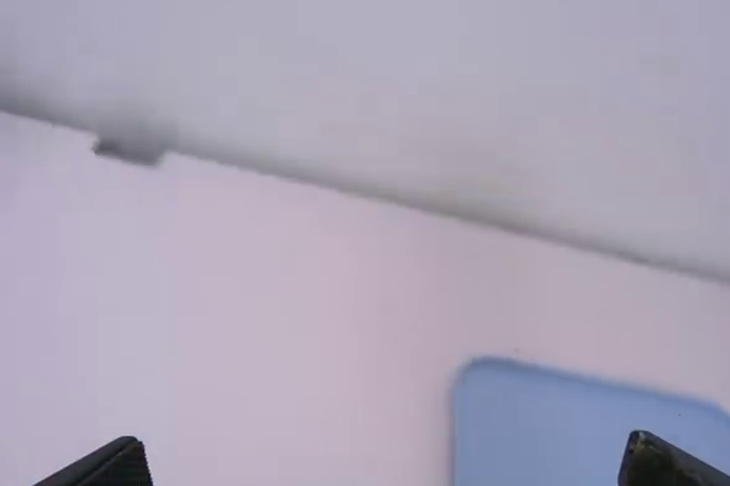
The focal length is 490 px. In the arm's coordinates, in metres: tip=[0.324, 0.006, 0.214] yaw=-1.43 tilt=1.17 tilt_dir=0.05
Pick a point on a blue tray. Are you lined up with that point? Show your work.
Blue tray: pixel (540, 464)
Going straight down, the gripper lands: below the picture
Gap right in the picture ≈ 0.178 m
Gap up in the picture ≈ 0.104 m
Picture right, in the arm's axes = (cos(yaw), sin(yaw)) = (cos(-1.43), sin(-1.43)) = (0.140, -0.990)
Picture up, in the arm's axes = (-sin(yaw), cos(yaw)) = (0.990, 0.140)
Move = gap right * picture right + gap up * picture up = 0.178 * (0.140, -0.990) + 0.104 * (0.990, 0.140) = (0.128, -0.162) m
New position = tip + move = (0.324, 0.006) + (0.128, -0.162) = (0.452, -0.156) m
Length of the move = sqrt(0.128^2 + (-0.162)^2) = 0.206 m
Lined up (within 0.02 m)? 0.206 >= 0.02, so no
